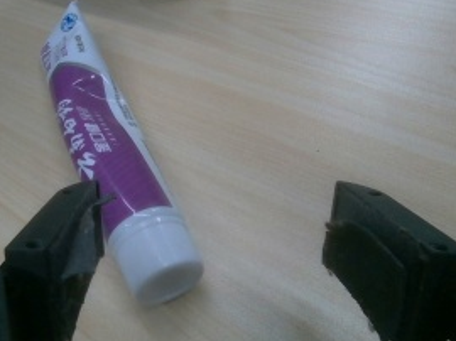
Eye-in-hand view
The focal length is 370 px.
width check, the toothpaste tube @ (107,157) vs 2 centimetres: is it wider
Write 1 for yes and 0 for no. 1
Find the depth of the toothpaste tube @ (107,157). 0.147 metres.
